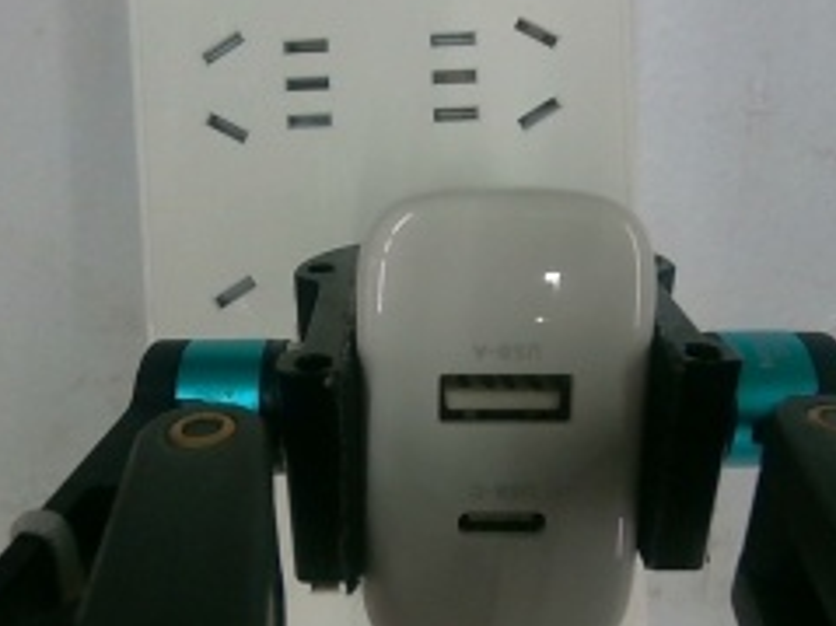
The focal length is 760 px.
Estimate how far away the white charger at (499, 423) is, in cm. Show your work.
Real size ≈ 3.2 cm
Edges: (369, 423), (641, 423)
Size in pixels = 641 - 369 = 272 px
Distance from the camera = focal length · real size / size in pixels = 760 · 3.2 / 272 = 8.9 cm
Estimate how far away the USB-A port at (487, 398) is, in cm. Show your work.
Real size ≈ 1.5 cm
Edges: (442, 398), (568, 398)
Size in pixels = 568 - 442 = 126 px
Distance from the camera = focal length · real size / size in pixels = 760 · 1.5 / 126 = 9.0 cm
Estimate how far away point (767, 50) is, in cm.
15.8
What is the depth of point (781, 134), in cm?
15.9
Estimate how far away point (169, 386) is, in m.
0.087
